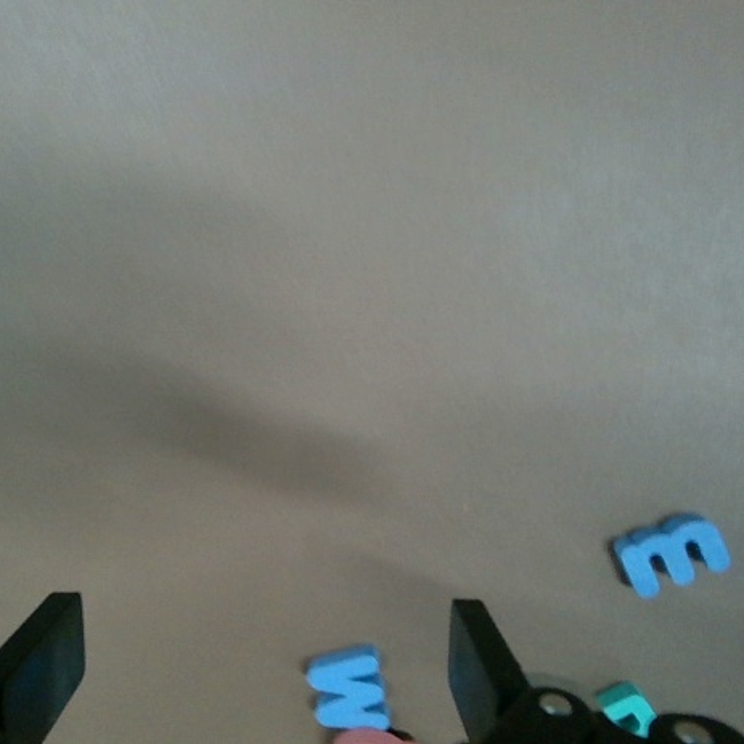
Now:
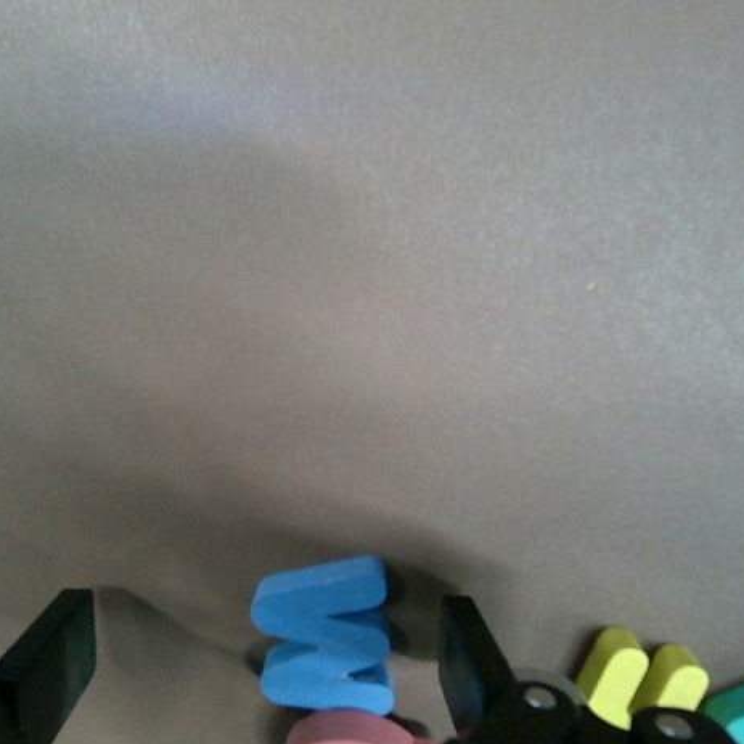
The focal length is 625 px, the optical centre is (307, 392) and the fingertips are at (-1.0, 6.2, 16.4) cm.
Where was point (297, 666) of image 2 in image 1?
[336, 706]
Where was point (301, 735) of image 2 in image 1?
[340, 743]
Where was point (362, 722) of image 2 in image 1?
[372, 734]
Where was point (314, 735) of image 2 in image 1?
[347, 742]
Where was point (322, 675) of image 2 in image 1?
[349, 710]
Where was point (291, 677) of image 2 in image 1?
[333, 712]
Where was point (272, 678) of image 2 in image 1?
[322, 714]
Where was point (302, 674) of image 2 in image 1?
[339, 710]
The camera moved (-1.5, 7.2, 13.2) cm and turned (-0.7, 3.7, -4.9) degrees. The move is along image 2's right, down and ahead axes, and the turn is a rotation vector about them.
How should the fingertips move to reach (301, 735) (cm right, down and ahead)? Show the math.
In image 1: (340, 743)
Lens distortion: small
Corrected for the turn = (340, 743) rotated by (0.7, -3.7, 4.9) degrees = (270, 733)
Shift in x = 270 - 301 = -31 px
Pixels from centre = 270 - 307 = -37 px
Depth = (focal length × move right - pixels from centre × move ahead) / shift = (625 × (-1.5) - (-37) × 13.2) / (-31) = (-937.5 - (-488.4)) / (-31) = -449.1 / (-31) = 14.5 cm
Right of the camera = (x - centre x) × depth / focal length = (301 - 307) × 14.5 / 625 = -0.1 cm
Down from the camera = (y - centre y) × depth / focal length = (735 - 392) × 14.5 / 625 = 8.0 cm
Offset = (right, down, depth) - fingertips = (-0.1, 8.0, 14.5) - (-1.0, 6.2, 16.4) = (0.9, 1.8, -1.9) cm
Between the fingers? maybe
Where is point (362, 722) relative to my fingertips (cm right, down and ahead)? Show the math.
In image 1: (372, 734)
Lens distortion: small
Corrected for the turn = (372, 734) rotated by (0.7, -3.7, 4.9) degrees = (302, 726)
Shift in x = 302 - 362 = -60 px
Pixels from centre = 302 - 307 = -5 px
Depth = (focal length × move right - pixels from centre × move ahead) / shift = (625 × (-1.5) - (-5) × 13.2) / (-60) = (-937.5 - (-66)) / (-60) = -871.5 / (-60) = 14.5 cm
Right of the camera = (x - centre x) × depth / focal length = (362 - 307) × 14.5 / 625 = 1.3 cm
Down from the camera = (y - centre y) × depth / focal length = (722 - 392) × 14.5 / 625 = 7.7 cm
Offset = (right, down, depth) - fingertips = (1.3, 7.7, 14.5) - (-1.0, 6.2, 16.4) = (2.3, 1.5, -1.9) cm
Between the fingers? maybe
